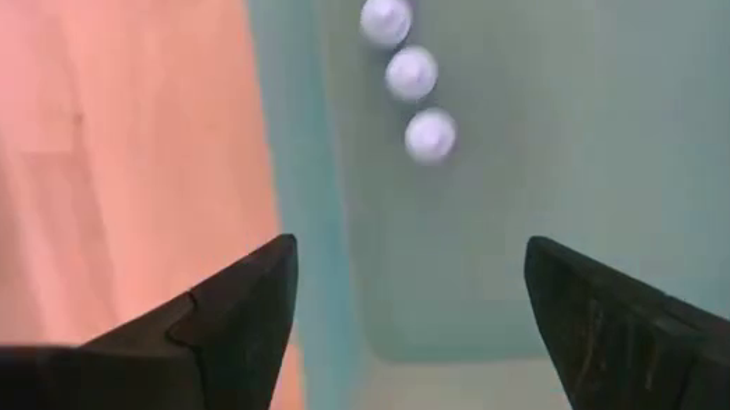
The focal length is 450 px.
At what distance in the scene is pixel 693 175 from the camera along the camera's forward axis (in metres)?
0.184

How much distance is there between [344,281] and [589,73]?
138mm

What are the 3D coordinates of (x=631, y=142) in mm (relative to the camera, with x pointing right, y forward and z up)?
(110, 184, 26)

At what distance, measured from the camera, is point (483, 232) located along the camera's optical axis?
20.0 centimetres

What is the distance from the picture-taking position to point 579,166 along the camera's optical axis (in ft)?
0.619

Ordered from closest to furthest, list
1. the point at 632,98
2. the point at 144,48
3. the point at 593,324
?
1. the point at 593,324
2. the point at 632,98
3. the point at 144,48

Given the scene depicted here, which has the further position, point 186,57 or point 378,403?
point 378,403

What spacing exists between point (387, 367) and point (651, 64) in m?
0.174

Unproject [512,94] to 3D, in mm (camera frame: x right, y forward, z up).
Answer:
(61, 186, 46)

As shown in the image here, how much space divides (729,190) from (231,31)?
220mm

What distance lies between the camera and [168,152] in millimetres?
211

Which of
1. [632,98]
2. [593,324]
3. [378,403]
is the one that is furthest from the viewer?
[378,403]

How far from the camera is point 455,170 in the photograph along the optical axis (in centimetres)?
19.6

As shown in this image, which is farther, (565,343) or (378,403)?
(378,403)

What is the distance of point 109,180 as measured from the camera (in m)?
0.217

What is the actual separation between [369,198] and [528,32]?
95 mm

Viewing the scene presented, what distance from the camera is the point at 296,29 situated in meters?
0.192

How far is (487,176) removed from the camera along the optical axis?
0.195m

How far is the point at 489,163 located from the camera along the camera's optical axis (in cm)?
19.3

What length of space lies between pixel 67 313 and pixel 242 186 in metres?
0.120

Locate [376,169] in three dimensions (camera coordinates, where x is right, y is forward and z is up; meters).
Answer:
(0.005, 0.200, 0.016)

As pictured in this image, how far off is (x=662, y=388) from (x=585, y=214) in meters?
0.140
